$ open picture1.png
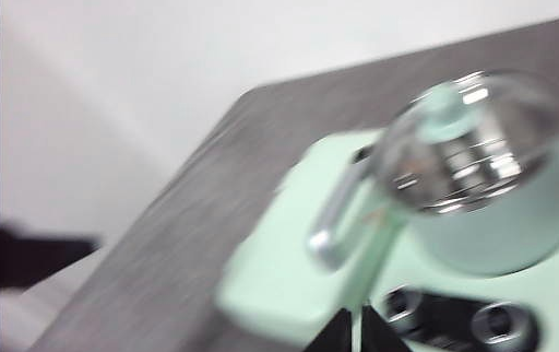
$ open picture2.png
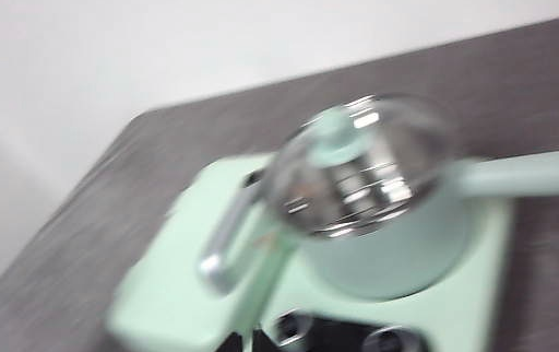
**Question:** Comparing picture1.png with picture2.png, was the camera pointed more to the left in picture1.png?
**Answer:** yes

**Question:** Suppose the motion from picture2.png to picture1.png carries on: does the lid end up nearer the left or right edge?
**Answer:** right

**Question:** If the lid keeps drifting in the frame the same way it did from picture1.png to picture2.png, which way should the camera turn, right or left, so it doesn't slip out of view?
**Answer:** left

